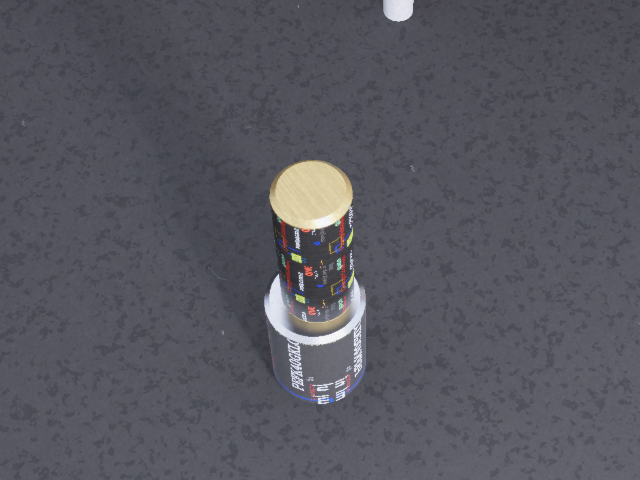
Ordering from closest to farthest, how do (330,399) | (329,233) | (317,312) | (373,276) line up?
(329,233)
(317,312)
(330,399)
(373,276)

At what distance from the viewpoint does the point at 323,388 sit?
965mm

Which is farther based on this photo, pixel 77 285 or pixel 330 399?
pixel 77 285

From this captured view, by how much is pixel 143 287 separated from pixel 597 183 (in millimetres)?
399

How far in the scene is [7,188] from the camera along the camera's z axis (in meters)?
1.112

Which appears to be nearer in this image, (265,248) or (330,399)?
(330,399)

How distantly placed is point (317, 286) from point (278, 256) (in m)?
0.033

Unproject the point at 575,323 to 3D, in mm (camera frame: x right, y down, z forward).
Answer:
(206, 67, 1024)

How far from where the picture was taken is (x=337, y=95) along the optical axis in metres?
1.155

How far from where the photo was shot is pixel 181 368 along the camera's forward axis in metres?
1.014

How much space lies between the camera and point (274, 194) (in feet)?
2.645

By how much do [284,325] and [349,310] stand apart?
48mm

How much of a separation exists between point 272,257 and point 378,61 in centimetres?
23.0

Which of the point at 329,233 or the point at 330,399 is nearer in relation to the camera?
the point at 329,233

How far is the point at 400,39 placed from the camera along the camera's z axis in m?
1.187

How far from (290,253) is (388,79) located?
377mm

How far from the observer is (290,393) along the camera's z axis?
990mm

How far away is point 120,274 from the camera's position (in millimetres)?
1062

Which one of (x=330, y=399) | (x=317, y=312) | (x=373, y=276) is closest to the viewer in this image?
(x=317, y=312)

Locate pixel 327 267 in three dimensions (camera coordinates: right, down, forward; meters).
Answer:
(0.005, 0.018, 0.839)

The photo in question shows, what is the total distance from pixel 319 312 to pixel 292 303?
0.066ft

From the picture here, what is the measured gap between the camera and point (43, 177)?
1117 mm

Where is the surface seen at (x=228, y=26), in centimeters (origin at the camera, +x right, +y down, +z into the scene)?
(-8.7, -20.3, 120.2)
